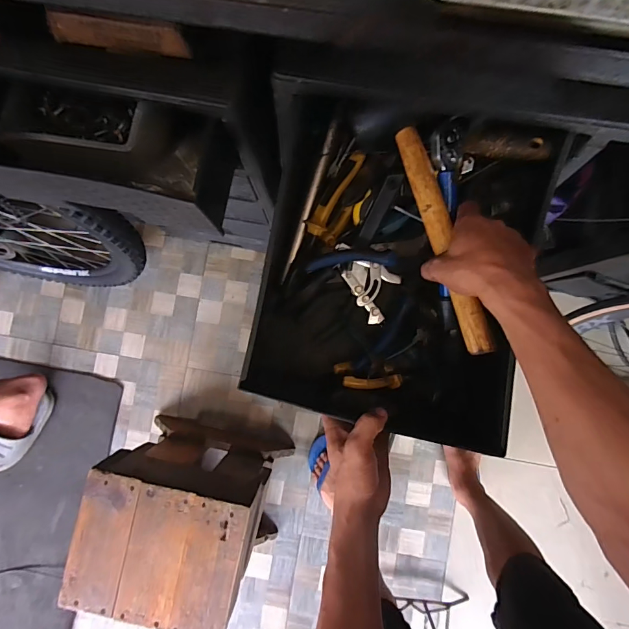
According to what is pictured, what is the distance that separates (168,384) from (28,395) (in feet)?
1.153

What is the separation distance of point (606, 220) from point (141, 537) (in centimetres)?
111.7

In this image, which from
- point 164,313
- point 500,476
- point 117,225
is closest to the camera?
point 117,225

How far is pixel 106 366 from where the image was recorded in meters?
1.142

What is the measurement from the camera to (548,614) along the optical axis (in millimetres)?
565

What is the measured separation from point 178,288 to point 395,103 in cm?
87.6

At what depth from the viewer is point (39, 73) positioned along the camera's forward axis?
41.2cm

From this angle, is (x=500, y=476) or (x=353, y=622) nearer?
(x=353, y=622)

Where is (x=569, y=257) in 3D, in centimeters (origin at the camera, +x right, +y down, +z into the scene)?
(60.4, -13.7, 94.5)

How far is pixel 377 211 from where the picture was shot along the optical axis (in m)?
0.501

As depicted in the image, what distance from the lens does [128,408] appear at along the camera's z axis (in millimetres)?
1130

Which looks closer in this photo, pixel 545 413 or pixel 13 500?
pixel 545 413

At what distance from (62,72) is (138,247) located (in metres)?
0.486

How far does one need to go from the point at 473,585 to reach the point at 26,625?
4.004ft

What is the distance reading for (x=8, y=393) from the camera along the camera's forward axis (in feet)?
3.340

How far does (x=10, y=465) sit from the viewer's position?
109.2cm

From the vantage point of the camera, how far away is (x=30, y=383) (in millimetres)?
1049

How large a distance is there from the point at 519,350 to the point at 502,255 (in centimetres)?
9.2

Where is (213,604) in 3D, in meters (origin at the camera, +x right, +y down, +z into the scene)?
(-0.180, 0.515, 0.714)

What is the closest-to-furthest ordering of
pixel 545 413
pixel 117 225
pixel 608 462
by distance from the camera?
pixel 608 462
pixel 545 413
pixel 117 225

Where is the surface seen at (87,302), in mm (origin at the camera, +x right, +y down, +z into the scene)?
(-653, -36, 1145)

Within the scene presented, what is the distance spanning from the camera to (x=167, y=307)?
1.149 meters

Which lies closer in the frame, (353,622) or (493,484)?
(353,622)
